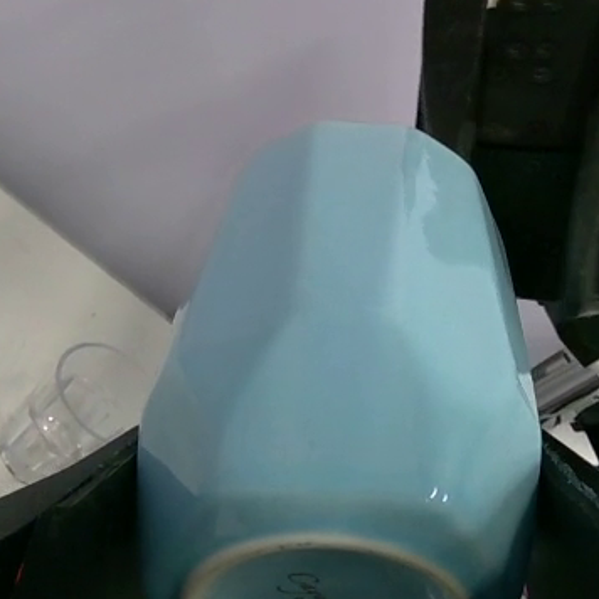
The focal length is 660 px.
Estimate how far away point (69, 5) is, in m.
0.557
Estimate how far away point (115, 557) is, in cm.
11.0
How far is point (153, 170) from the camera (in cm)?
64.7
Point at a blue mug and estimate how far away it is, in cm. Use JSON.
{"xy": [339, 429], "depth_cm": 9.8}
